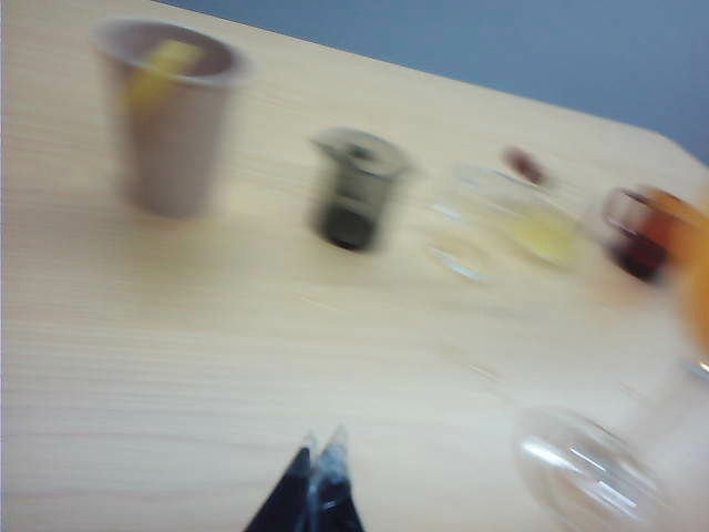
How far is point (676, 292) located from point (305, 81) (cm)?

42.0cm

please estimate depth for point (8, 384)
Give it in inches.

8.0in

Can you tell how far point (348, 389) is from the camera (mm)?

253mm

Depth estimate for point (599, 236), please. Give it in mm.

484mm

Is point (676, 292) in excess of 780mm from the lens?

no

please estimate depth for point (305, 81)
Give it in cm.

54.8cm

